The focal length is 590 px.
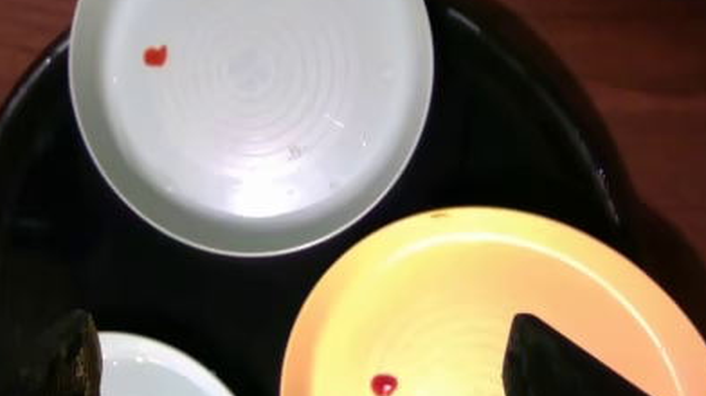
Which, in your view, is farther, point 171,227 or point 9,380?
point 171,227

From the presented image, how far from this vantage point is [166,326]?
318mm

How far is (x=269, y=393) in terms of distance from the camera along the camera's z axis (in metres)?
0.31

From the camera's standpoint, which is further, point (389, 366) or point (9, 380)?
point (389, 366)

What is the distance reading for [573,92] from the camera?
11.20 inches

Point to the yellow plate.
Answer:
(499, 333)

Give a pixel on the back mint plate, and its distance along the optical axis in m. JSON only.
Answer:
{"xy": [251, 60], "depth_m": 0.292}

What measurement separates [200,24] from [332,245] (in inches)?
5.24

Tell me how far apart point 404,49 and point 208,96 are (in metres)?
0.10

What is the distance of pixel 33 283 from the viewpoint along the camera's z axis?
1.080ft

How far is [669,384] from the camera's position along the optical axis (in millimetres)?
259

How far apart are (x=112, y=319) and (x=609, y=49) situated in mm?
293

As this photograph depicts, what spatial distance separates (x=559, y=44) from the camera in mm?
285

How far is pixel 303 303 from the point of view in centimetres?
30.5

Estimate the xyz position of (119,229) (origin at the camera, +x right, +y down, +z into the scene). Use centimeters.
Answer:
(-13.2, 1.8, 32.1)

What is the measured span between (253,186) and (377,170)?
0.07m

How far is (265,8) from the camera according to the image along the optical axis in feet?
0.94

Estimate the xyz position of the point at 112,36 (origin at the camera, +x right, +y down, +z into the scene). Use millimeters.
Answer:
(-127, -85, 293)

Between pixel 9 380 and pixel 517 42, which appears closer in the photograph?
pixel 9 380
